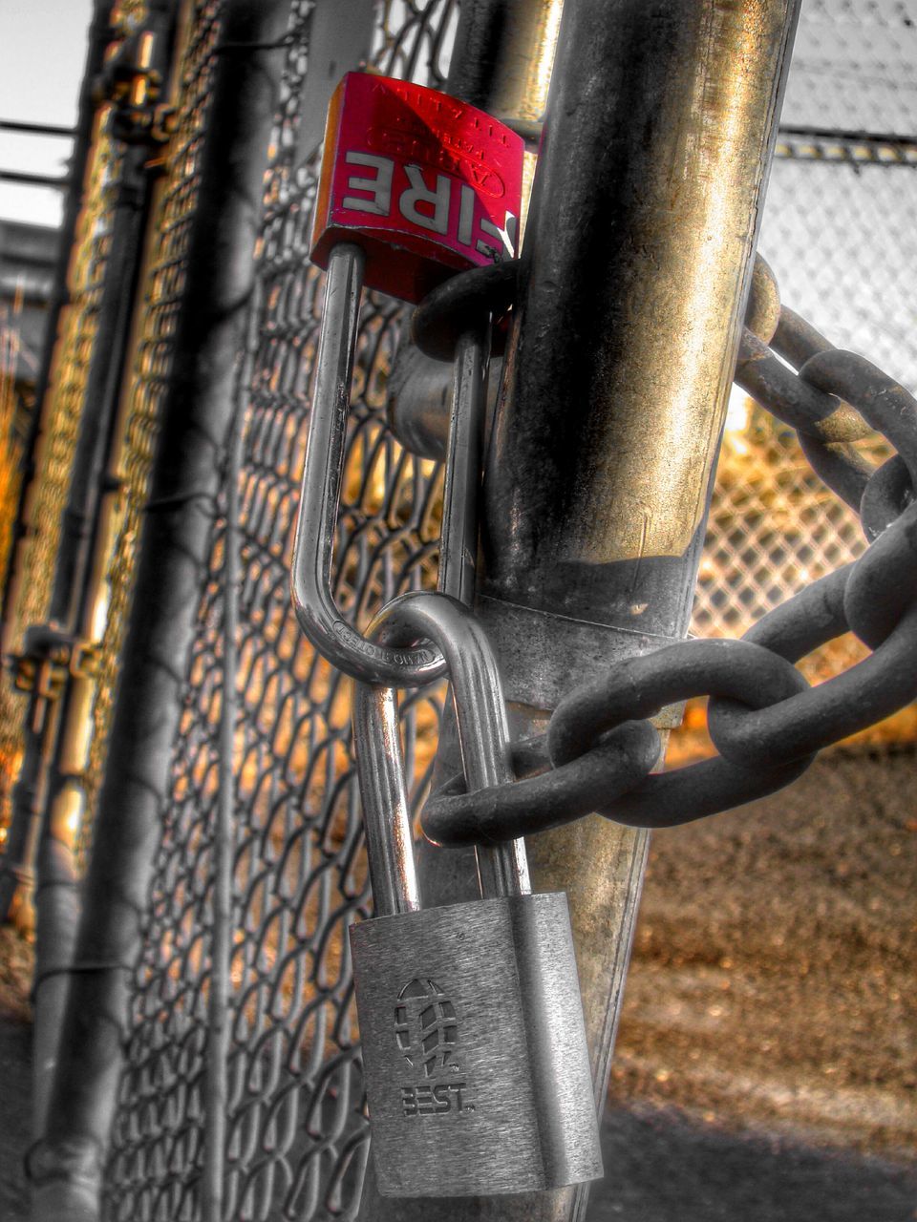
Set the gripper width for the silver padlock located at (x=462, y=970): how wide is it?
(A) 0.016 m
(B) 0.025 m
(C) 0.057 m
(D) 0.038 m
(D) 0.038 m
Before I go further, how long is the silver padlock located at (x=462, y=970)?
(A) 0.204 m
(B) 0.104 m
(C) 0.054 m
(B) 0.104 m
If you measured the red padlock located at (x=404, y=248) with a tape, what would you get along its longest side?
(A) 0.115 m
(B) 0.221 m
(C) 0.427 m
(D) 0.060 m
(A) 0.115 m
Can you measure the silver padlock located at (x=462, y=970) to the red padlock located at (x=404, y=248)?
(A) 0.138 m
(B) 0.237 m
(A) 0.138 m
